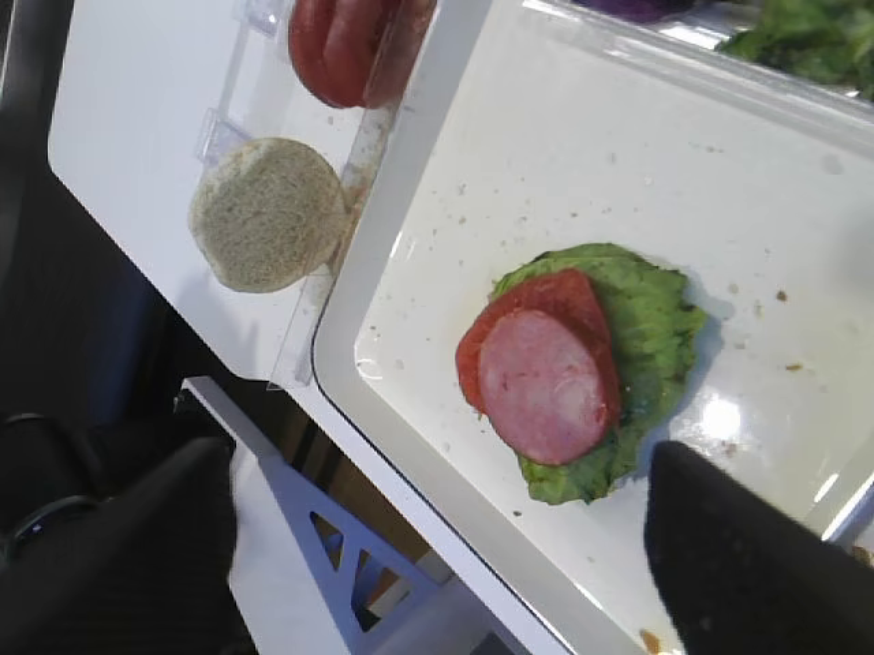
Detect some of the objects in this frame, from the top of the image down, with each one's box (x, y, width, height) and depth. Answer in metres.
- white plastic tray: [314, 0, 560, 654], 0.314 m
- red tomato slice: [290, 0, 113, 106], 0.330 m
- clear plastic container: [194, 0, 242, 389], 0.447 m
- green lettuce leaf: [718, 0, 156, 100], 0.221 m
- clear plastic container: [544, 0, 315, 97], 0.259 m
- round bread slice: [188, 138, 158, 155], 0.357 m
- green lettuce leaf: [493, 244, 213, 261], 0.258 m
- pink ham slice: [479, 310, 138, 155], 0.258 m

